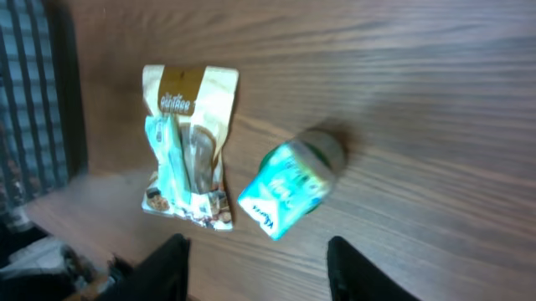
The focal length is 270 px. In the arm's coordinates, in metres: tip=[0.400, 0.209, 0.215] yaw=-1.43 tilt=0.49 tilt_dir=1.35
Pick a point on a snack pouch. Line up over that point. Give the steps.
Snack pouch: pixel (188, 94)
Going straight down, the gripper lands at: (359, 134)
Gap right in the picture ≈ -0.202 m
Gap up in the picture ≈ 0.037 m
Picture right, in the arm's axes = (cos(yaw), sin(yaw)) = (cos(-1.43), sin(-1.43)) = (0.140, -0.990)
Picture up, in the arm's axes = (-sin(yaw), cos(yaw)) = (0.990, 0.140)
Move = gap right × picture right + gap up × picture up = -0.202 × (0.140, -0.990) + 0.037 × (0.990, 0.140) = (0.008, 0.205) m
New position = tip + move = (0.400, 0.209) + (0.008, 0.205) = (0.408, 0.414) m
Distance to move = √(0.008² + 0.205²) = 0.205 m
Lined up to begin with (within 0.02 m)? 0.205 ≥ 0.02, so no
